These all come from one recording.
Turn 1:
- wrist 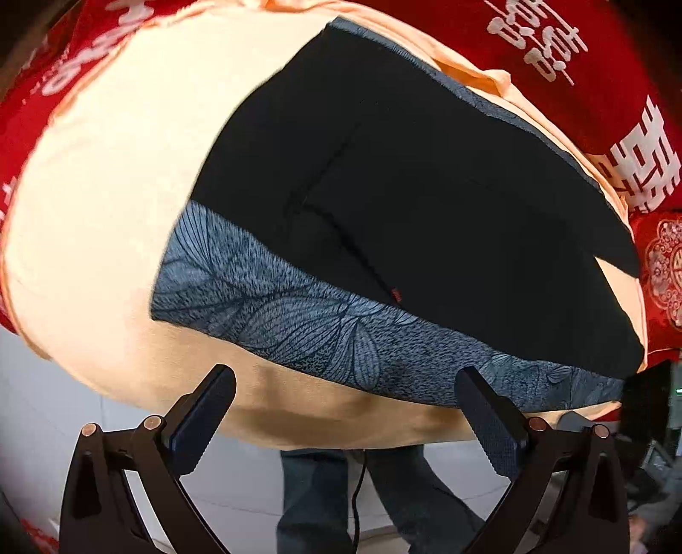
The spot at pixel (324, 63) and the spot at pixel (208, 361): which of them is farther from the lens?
The spot at pixel (324, 63)

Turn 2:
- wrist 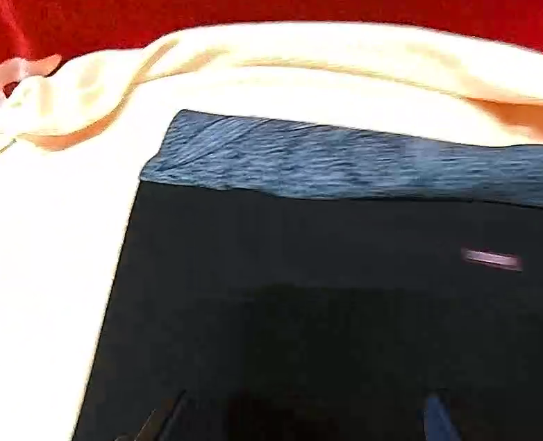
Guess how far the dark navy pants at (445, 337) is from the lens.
Approximately 14.9 cm

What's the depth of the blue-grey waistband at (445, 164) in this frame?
Approximately 16.6 cm

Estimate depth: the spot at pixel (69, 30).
Approximately 22.3 cm

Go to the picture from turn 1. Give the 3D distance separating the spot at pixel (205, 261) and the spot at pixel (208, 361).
Approximately 6.8 cm

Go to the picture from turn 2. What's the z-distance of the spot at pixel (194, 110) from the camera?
Approximately 22.5 cm

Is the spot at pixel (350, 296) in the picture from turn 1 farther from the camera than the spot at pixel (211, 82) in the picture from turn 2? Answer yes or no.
No

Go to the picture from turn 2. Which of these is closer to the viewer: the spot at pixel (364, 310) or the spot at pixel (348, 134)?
The spot at pixel (364, 310)

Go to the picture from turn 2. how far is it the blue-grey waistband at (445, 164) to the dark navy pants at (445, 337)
Approximately 7.1 cm

